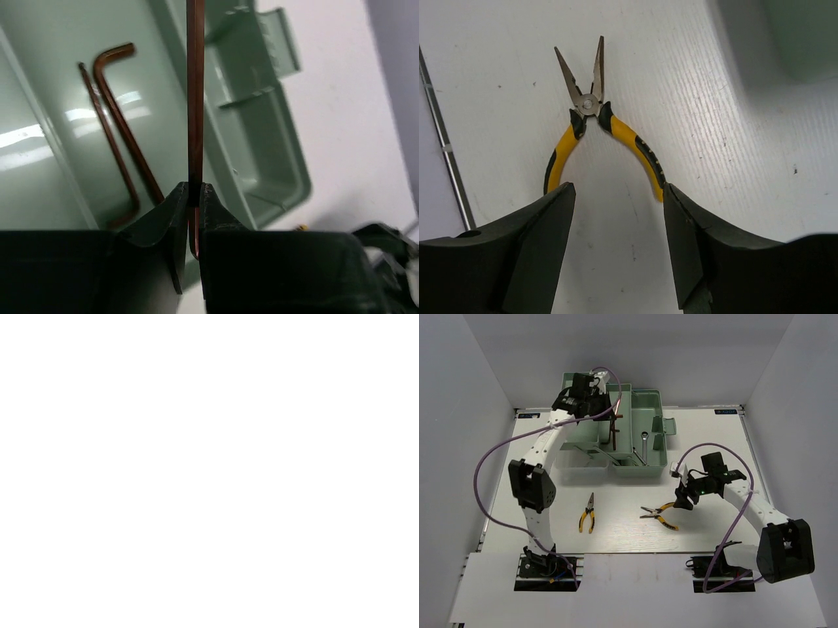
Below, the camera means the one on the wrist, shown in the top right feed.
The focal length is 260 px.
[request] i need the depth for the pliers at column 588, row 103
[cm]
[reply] 21.8 cm.
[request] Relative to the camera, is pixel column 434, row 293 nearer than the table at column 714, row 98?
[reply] Yep.
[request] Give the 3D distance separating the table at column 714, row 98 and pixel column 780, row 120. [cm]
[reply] 5.7 cm.
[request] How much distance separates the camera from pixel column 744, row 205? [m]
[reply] 0.216 m.
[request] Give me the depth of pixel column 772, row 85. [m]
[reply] 0.209 m.
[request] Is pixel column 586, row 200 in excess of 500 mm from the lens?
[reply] Nope.
